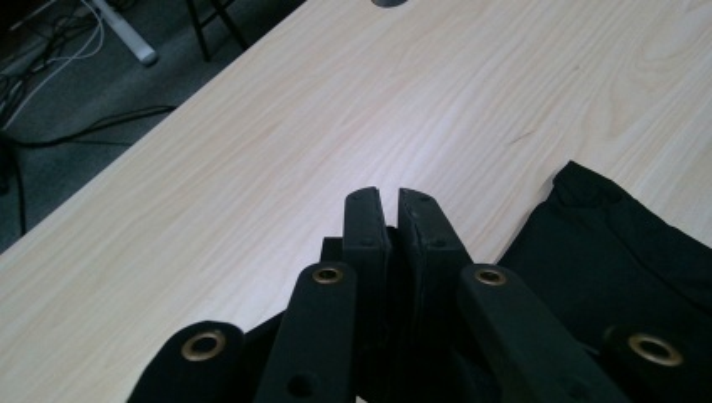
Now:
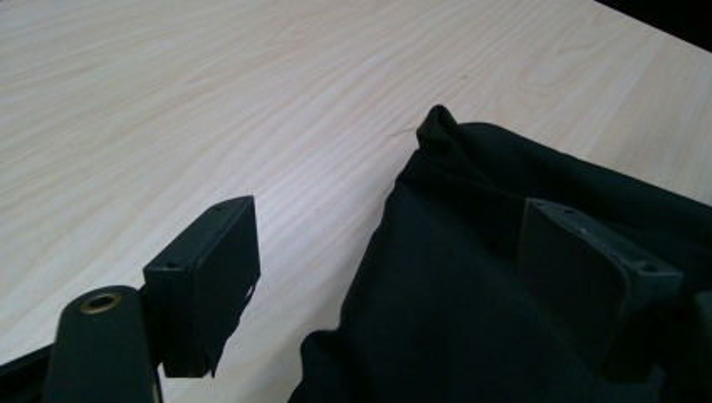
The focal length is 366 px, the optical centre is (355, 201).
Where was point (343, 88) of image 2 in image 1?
[462, 104]
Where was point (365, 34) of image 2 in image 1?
[474, 43]
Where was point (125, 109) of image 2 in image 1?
[306, 155]
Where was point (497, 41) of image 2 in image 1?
[611, 15]
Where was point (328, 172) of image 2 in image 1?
[461, 184]
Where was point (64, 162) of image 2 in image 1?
[282, 201]
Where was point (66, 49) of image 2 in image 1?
[256, 113]
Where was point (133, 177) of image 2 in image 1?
[326, 207]
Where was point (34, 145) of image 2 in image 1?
[262, 192]
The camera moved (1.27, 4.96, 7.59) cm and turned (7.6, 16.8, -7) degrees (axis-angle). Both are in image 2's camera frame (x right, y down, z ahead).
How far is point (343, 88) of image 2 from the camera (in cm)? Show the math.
Match in image 1: (462, 104)
Lens distortion: small
Corrected for the turn = (462, 104) rotated by (-7.6, -16.8, 7) degrees = (358, 164)
Shift in y = 164 - 88 = 76 px
Pixels from centre = 164 - 201 = -37 px
Depth = (focal length · move down - pixels from centre · move ahead) / shift = (366 · 4.96 - (-37) · 7.59) / 76 = (1815.36 - (-280.83)) / 76 = 2096.19 / 76 = 27.6 cm
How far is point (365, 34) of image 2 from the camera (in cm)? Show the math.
Match in image 1: (474, 43)
Lens distortion: small
Corrected for the turn = (474, 43) rotated by (-7.6, -16.8, 7) degrees = (374, 112)
Shift in y = 112 - 34 = 78 px
Pixels from centre = 112 - 201 = -89 px
Depth = (focal length · move down - pixels from centre · move ahead) / shift = (366 · 4.96 - (-89) · 7.59) / 78 = (1815.36 - (-675.51)) / 78 = 2490.87 / 78 = 31.9 cm
